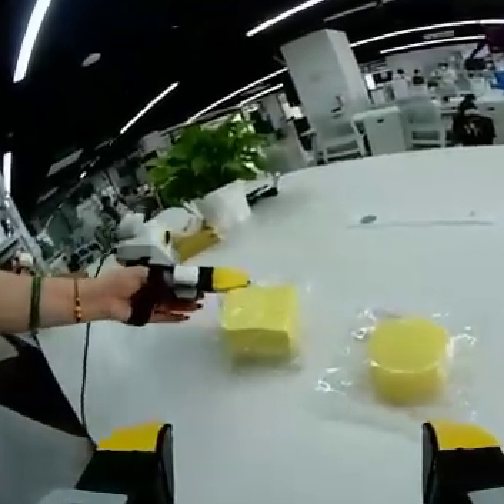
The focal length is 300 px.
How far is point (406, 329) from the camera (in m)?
0.27
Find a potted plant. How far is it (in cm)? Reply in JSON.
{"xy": [207, 157], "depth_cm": 73.6}
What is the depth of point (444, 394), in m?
0.24
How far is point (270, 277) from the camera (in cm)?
53.7
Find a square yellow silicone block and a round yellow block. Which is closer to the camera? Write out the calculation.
Square yellow silicone block: at (261, 321), depth: about 34.4 cm
Round yellow block: at (409, 356), depth: about 24.7 cm
Compare the depths: 24.7 < 34.4
Closer: round yellow block
